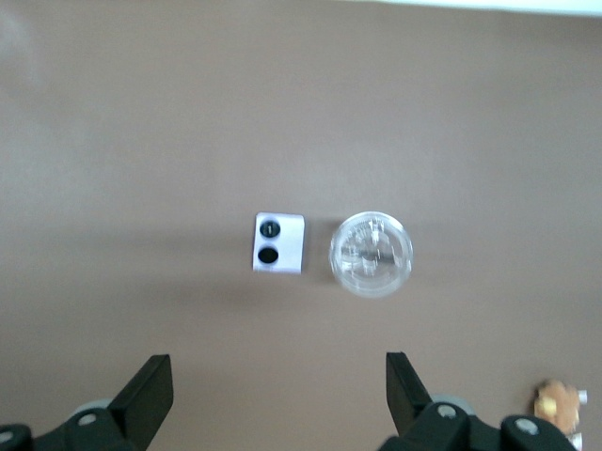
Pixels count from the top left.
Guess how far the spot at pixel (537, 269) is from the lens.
57.6 cm
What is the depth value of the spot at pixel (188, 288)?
56.7 cm
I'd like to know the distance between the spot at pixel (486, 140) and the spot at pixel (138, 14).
56.4 cm
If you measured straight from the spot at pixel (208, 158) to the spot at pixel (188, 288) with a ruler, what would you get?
20.5 cm
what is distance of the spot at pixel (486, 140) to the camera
56.2 cm
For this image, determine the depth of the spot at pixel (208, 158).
55.6 cm
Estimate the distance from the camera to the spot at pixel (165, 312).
56.9 cm
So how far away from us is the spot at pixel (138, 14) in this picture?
54.2 cm
